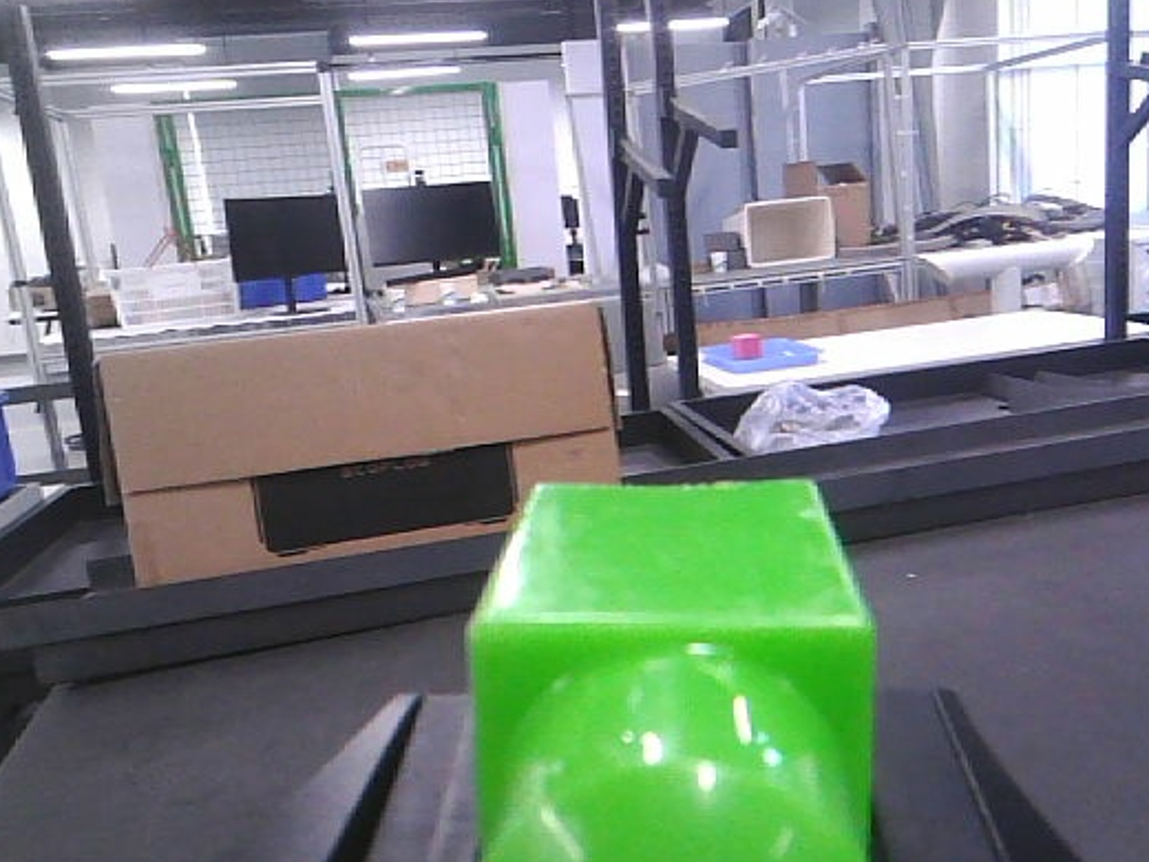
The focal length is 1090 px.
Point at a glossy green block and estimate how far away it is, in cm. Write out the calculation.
Location: (670, 613)
Opposite edges: (476, 755), (873, 755)
Apparent size = 873 - 476 = 397 px
Actual size: about 3.2 cm
Depth = focal length * actual size / apparent size = 1090 * 3.2 / 397 = 8.8 cm
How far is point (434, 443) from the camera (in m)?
1.02
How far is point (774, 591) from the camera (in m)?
0.09
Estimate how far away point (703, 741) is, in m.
0.08
